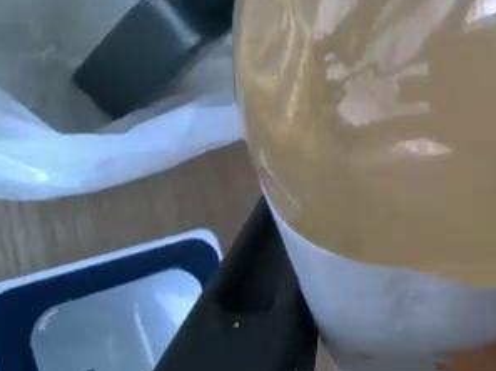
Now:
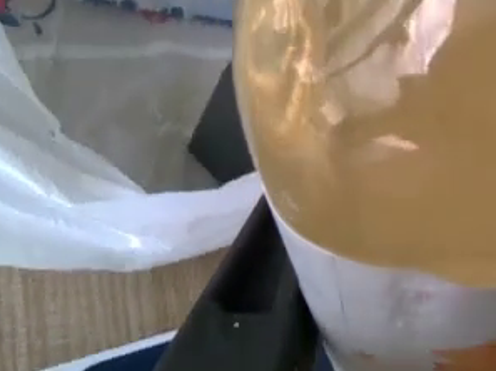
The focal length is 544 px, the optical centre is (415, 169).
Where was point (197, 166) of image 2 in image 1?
[84, 97]
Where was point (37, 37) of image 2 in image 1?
out of view
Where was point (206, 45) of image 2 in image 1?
out of view
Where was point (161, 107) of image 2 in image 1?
[38, 30]
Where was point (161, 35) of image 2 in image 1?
out of view
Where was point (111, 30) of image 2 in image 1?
out of view
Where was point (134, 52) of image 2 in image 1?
out of view
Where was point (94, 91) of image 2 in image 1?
out of view
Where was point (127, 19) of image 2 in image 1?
out of view
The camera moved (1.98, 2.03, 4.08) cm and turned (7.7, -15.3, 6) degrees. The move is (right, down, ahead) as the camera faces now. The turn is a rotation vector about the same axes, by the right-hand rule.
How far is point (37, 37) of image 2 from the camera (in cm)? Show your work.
Same point in image 1: out of view, so can't triangulate
Depth ≈ 29.2 cm
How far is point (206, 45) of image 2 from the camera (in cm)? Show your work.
Same point in image 1: out of view, so can't triangulate
Depth ≈ 35.0 cm
